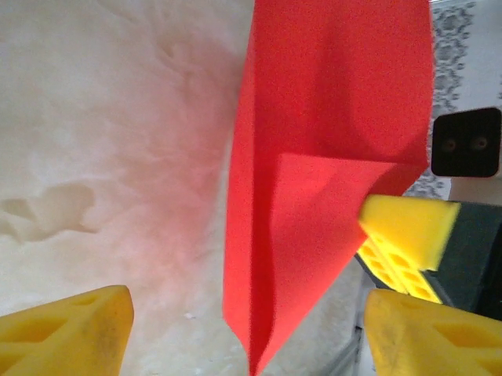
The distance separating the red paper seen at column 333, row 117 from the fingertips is 99 millimetres.
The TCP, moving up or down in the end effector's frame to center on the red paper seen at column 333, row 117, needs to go 38 millimetres up.
